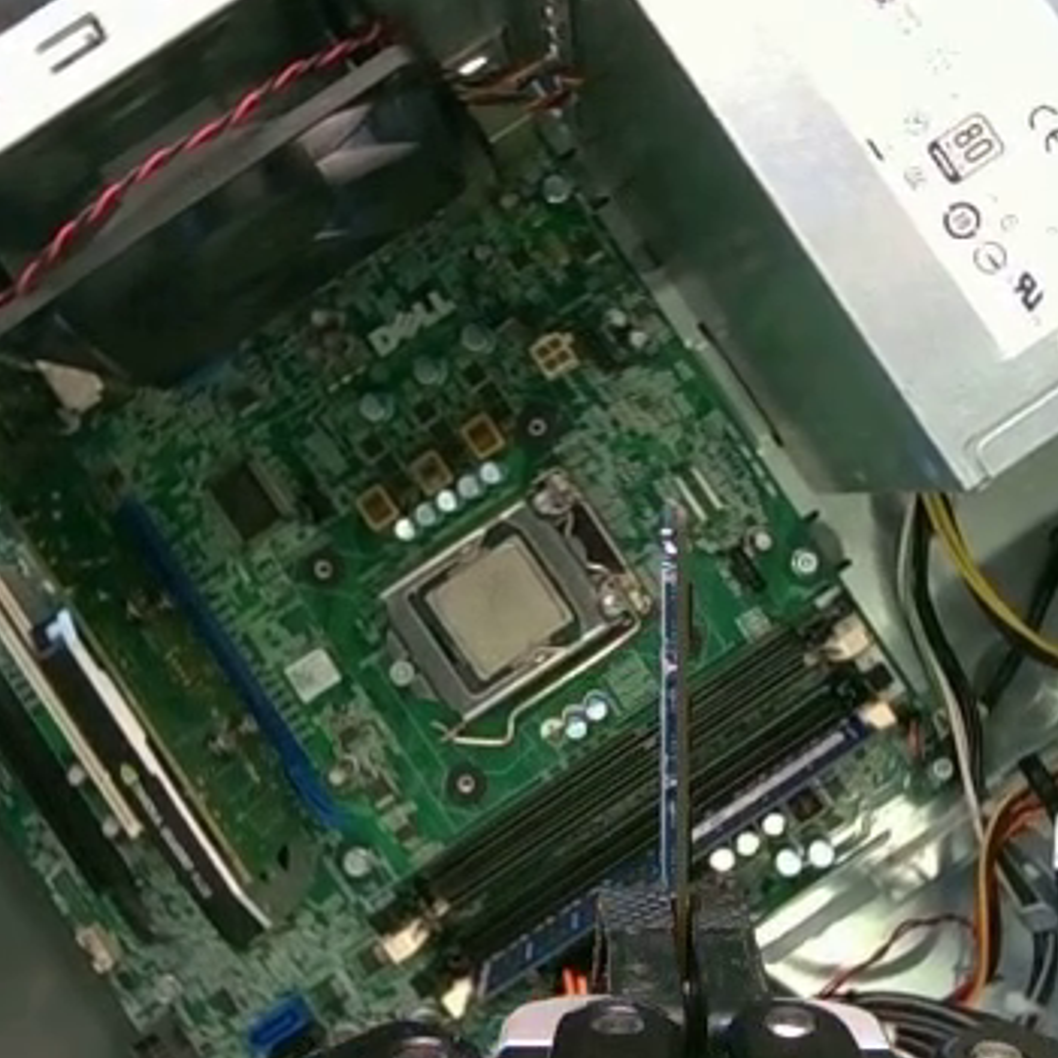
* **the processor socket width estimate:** 5cm
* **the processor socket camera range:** 35cm
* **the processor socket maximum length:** 7cm
